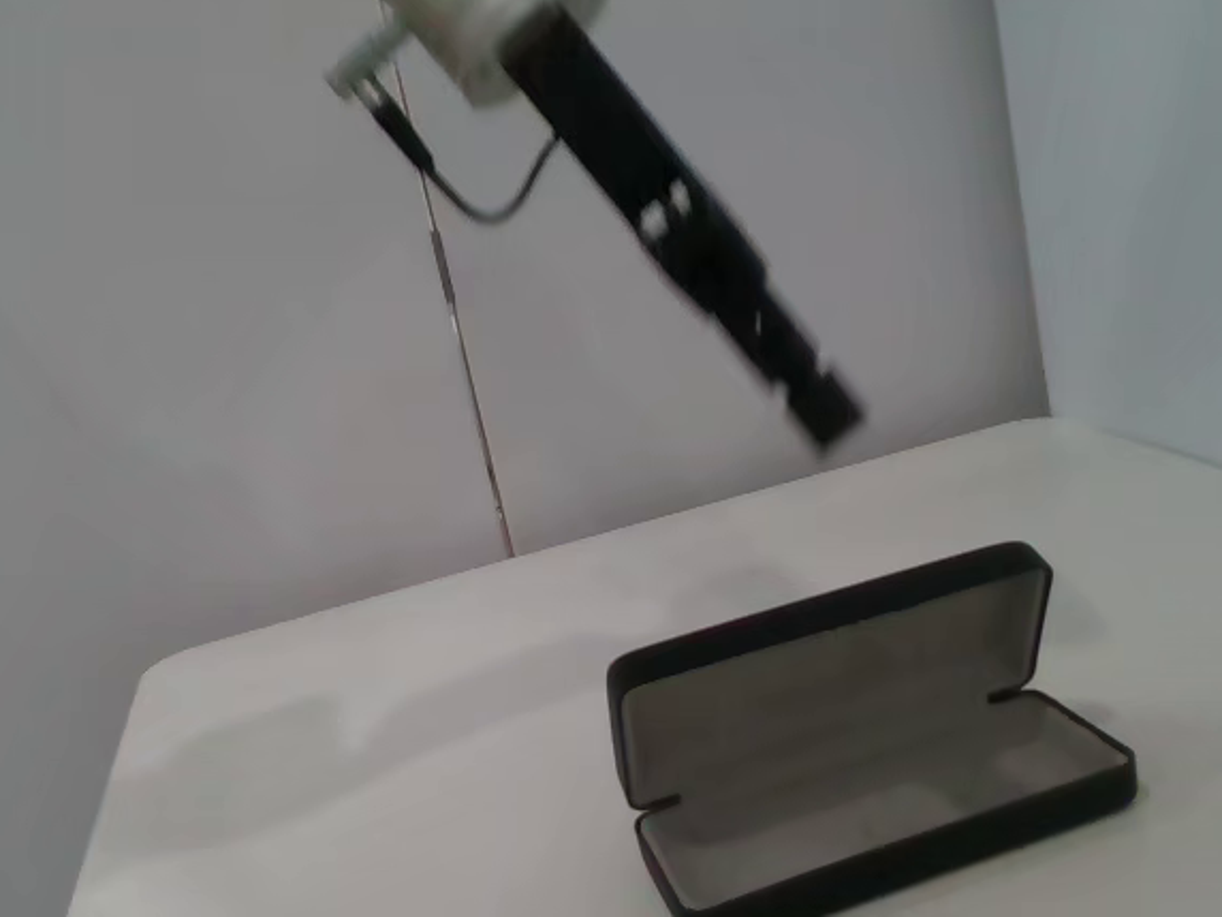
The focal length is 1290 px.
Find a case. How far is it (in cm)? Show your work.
Location: (870, 755)
Edge pixels: (634, 809), (1036, 692)
Apparent size = sqrt((1036 - 634)**2 + (809 - 692)**2) = 419 px
True size ~ 17.4 cm
Depth = focal length * true size / apparent size = 1290 * 17.4 / 419 = 53.6 cm
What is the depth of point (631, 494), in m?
0.88
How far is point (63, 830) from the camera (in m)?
0.84
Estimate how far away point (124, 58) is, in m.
0.75
